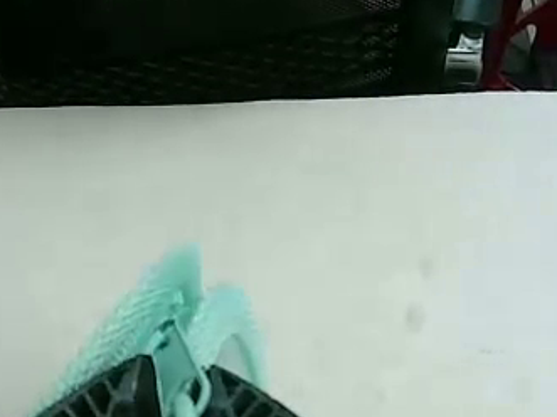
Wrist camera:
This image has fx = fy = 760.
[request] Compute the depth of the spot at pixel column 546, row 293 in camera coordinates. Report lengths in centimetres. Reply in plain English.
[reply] The spot at pixel column 546, row 293 appears at a camera distance of 31.7cm.
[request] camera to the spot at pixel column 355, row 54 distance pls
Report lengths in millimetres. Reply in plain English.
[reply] In camera coordinates, the spot at pixel column 355, row 54 has a depth of 712mm.
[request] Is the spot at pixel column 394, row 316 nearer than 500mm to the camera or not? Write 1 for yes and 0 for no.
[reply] 1
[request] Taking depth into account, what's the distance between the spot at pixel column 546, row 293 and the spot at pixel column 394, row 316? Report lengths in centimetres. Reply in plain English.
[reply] The distance of the spot at pixel column 546, row 293 from the spot at pixel column 394, row 316 is about 6.1cm.
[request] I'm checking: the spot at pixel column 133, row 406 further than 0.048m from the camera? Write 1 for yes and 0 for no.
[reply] 1
